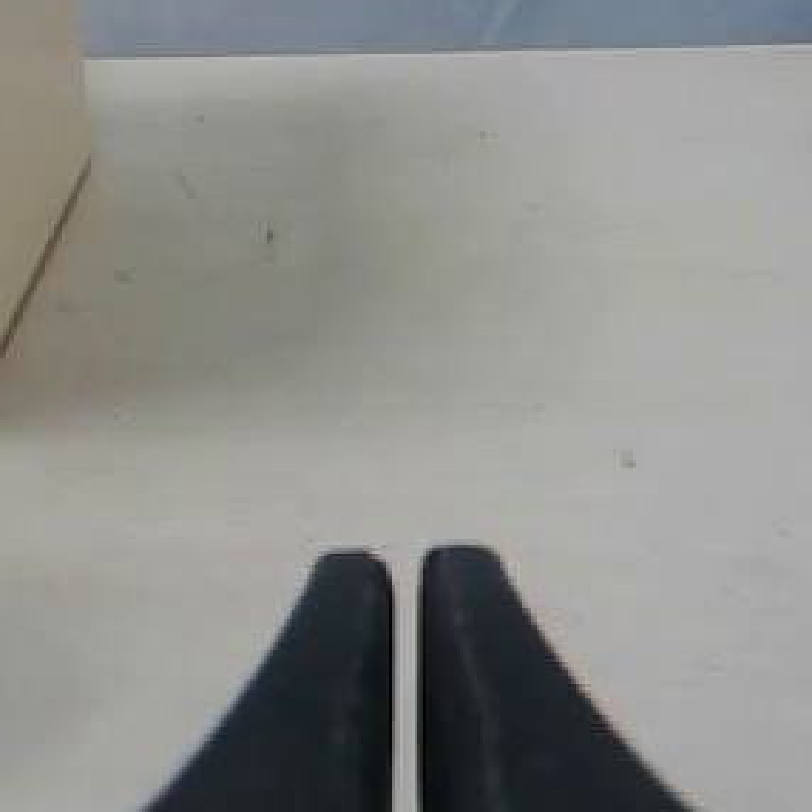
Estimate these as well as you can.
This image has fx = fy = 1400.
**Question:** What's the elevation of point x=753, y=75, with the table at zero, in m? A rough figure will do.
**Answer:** Around 0.00m.

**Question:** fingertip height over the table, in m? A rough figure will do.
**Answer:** Around 0.18m.

